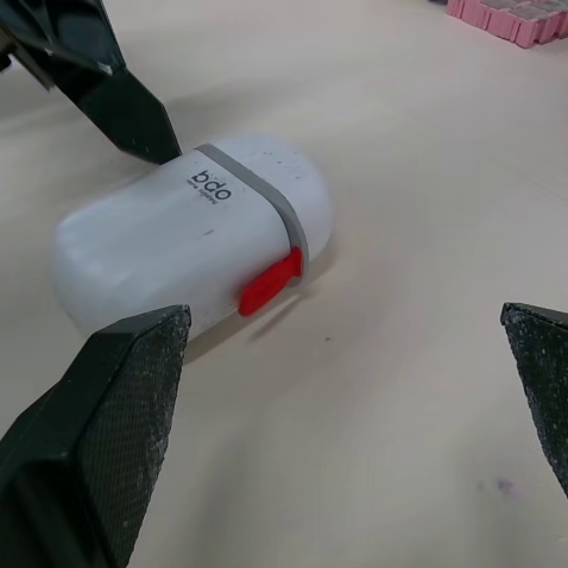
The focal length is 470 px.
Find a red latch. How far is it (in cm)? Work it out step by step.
Pixel: (267, 285)
Edge pixels: (237, 311), (302, 257)
Size in the image = √((302 − 237)² + (311 − 257)²) = 85 px
Physical size ≈ 3.1 cm
Depth = focal length × physical size / size in the image = 470 × 3.1 / 85 = 17.1 cm
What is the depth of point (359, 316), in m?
0.17
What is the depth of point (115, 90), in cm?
18.0
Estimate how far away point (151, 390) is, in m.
0.08
